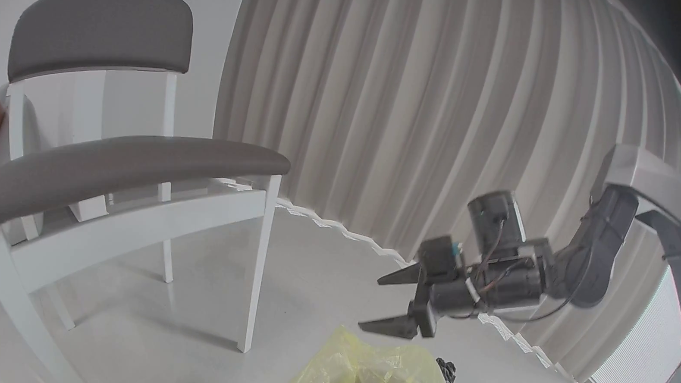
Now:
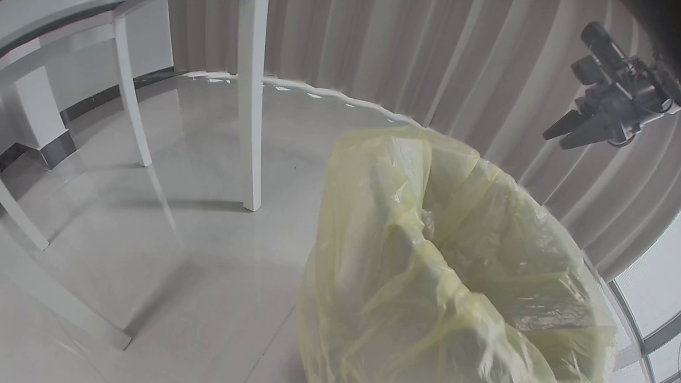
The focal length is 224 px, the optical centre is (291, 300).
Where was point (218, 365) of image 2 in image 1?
out of view
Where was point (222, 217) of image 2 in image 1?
[219, 352]
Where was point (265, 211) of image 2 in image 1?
[252, 353]
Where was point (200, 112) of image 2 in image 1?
[221, 233]
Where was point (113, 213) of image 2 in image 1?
[134, 322]
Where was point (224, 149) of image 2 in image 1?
[232, 281]
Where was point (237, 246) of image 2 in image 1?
[226, 381]
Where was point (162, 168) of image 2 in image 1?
[180, 290]
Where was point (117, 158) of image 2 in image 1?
[144, 263]
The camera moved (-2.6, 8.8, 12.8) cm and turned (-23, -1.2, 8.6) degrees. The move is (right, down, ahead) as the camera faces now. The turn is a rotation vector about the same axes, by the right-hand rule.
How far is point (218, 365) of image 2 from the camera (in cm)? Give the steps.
Same point in image 1: out of view, so can't triangulate
Depth ≈ 26.8 cm
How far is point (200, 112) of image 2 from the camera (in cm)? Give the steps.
Same point in image 1: (221, 233)
Lens distortion: too large to triangulate
Depth ≈ 61.9 cm
